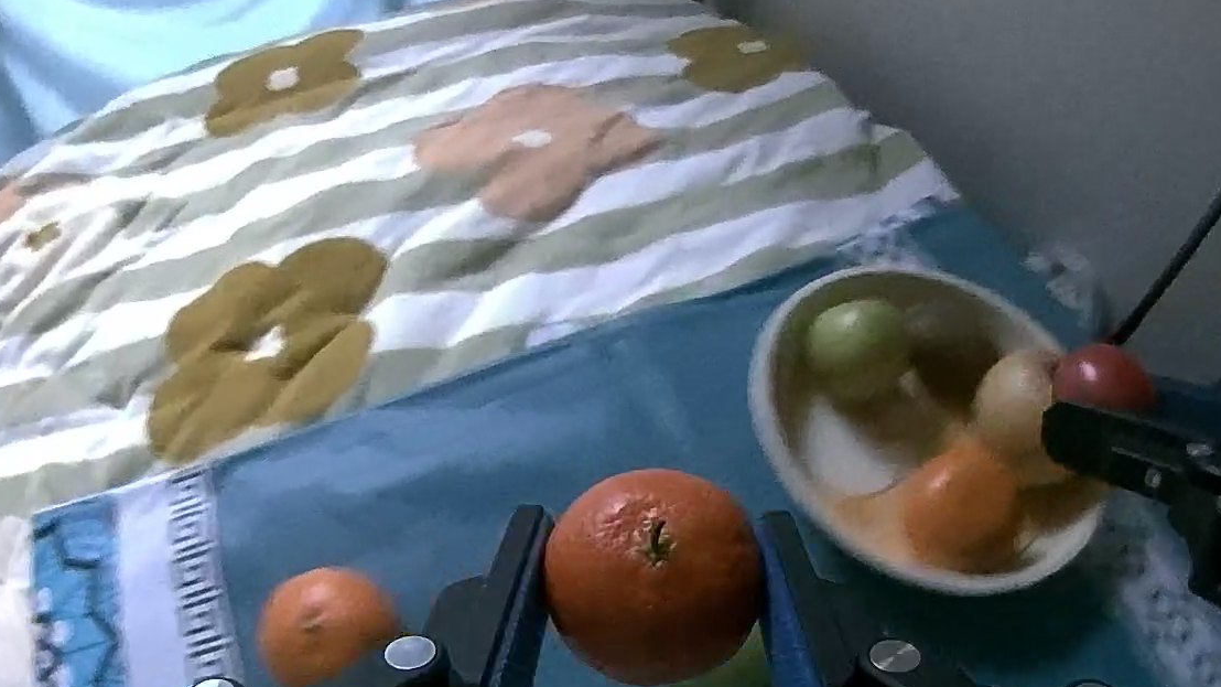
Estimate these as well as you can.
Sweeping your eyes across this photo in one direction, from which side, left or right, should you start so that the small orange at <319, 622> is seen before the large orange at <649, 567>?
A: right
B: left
B: left
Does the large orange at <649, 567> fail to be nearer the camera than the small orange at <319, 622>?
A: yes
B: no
B: no
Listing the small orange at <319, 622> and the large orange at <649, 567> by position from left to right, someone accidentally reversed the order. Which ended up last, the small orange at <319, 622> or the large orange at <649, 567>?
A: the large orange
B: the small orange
B: the small orange
